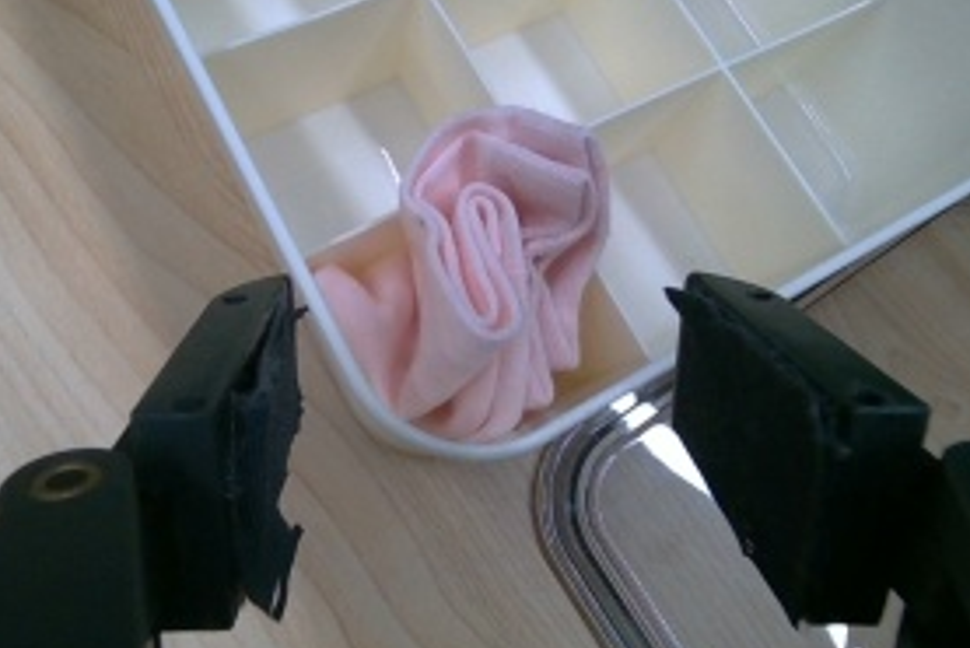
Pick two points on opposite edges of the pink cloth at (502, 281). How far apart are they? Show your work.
Real size ≈ 5.2 cm
Edge pixels: (404, 198), (575, 342)
Size in pixels = √((575 - 404)² + (342 - 198)²) = 224 px
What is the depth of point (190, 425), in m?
0.068
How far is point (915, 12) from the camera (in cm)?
21.5
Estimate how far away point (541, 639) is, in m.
0.202
